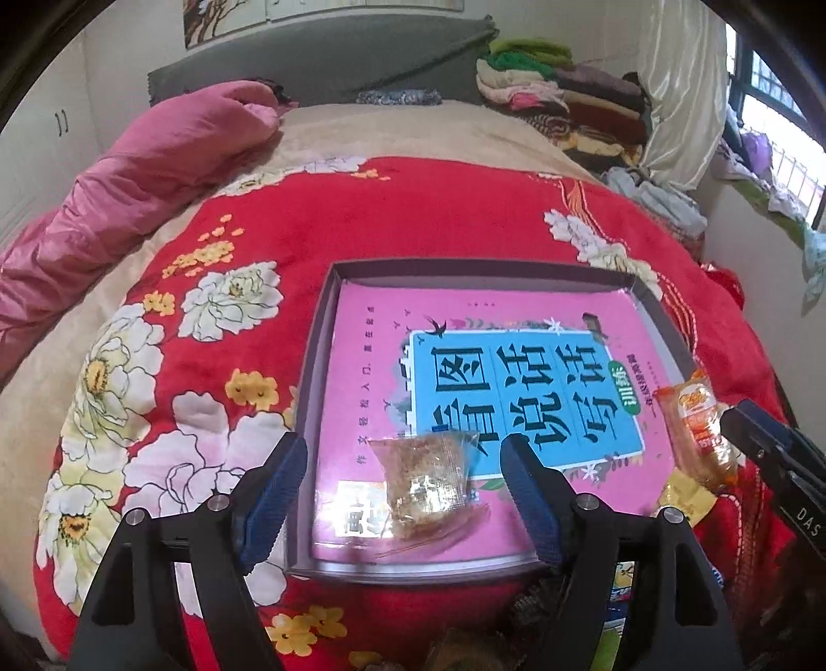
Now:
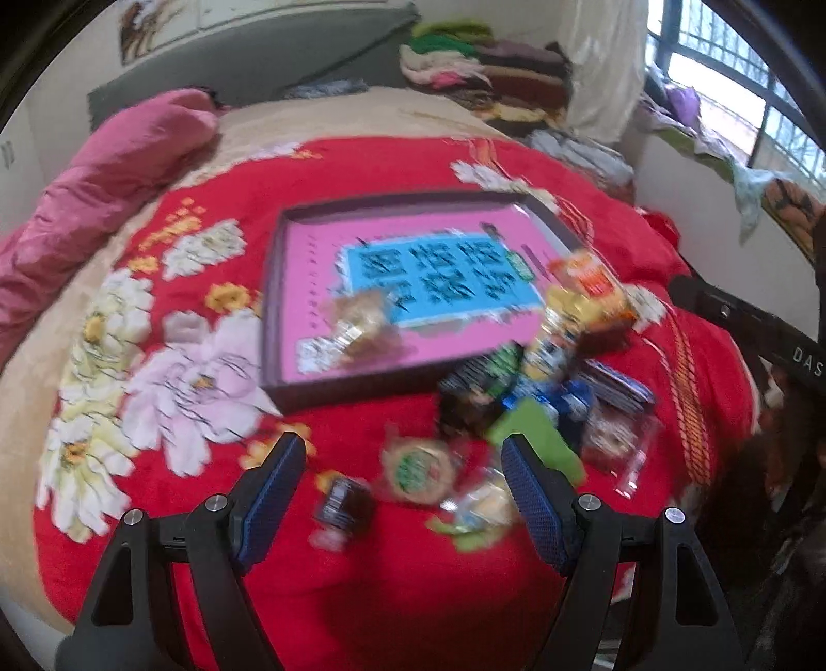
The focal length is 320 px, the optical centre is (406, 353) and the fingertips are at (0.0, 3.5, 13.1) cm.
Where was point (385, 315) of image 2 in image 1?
[459, 471]
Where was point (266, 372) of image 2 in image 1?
[294, 549]
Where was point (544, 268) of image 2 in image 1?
[651, 395]
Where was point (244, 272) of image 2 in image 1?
[274, 352]
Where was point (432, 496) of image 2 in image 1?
out of view
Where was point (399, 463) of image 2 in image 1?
[444, 668]
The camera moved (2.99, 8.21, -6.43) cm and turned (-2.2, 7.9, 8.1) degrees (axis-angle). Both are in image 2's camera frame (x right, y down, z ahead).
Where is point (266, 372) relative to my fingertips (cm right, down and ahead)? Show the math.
Match in image 1: (294, 549)
Lens distortion: too large to triangulate
Estimated depth ~ 18.4 cm
Right of the camera ~ -8.7 cm
Down from the camera ~ 1.2 cm
From the fingertips = (right, down, depth) - fingertips = (-8.7, 1.2, 18.4) - (0.0, 3.5, 13.1) = (-8.7, -2.3, 5.3) cm
Is that point where the fingertips would close? no
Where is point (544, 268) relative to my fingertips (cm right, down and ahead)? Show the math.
Match in image 1: (651, 395)
Lens distortion: too large to triangulate
Estimated depth ~ 29.5 cm
Right of the camera ~ 14.0 cm
Down from the camera ~ -8.7 cm
From the fingertips = (right, down, depth) - fingertips = (14.0, -8.7, 29.5) - (0.0, 3.5, 13.1) = (14.0, -12.2, 16.4) cm
Is that point where the fingertips would close? no
